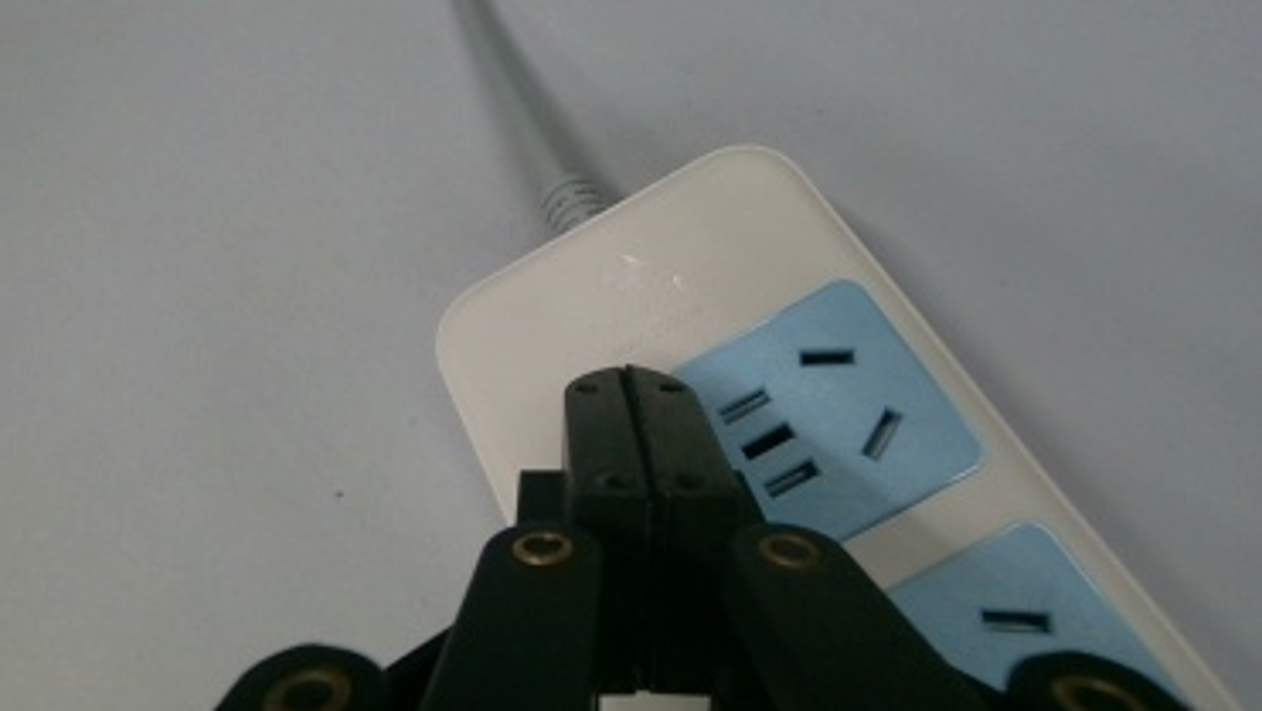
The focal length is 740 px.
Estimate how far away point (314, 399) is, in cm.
16.5
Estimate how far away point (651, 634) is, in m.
0.077
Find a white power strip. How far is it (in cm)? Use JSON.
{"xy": [726, 243], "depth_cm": 12.1}
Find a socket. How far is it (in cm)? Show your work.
Location: (841, 430)
Edge pixels: (772, 321), (892, 511)
Apparent size = sqrt((892 - 772)^2 + (511 - 321)^2) = 225 px
Actual size ≈ 3.2 cm
Depth = focal length * actual size / apparent size = 740 * 3.2 / 225 = 10.5 cm
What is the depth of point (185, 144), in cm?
20.7
